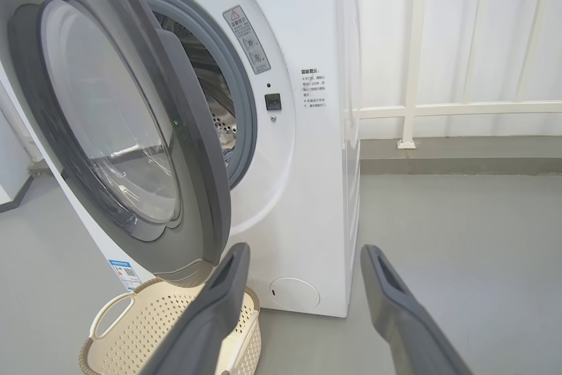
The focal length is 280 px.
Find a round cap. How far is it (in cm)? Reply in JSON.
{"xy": [295, 293], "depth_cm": 55.7}
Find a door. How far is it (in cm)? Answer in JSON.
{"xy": [200, 171], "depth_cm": 24.1}
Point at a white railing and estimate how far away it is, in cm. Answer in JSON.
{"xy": [502, 107], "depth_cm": 101.3}
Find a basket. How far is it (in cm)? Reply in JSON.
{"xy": [159, 320], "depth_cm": 59.2}
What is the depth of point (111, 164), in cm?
46.5
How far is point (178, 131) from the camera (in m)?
0.22
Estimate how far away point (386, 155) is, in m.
1.12
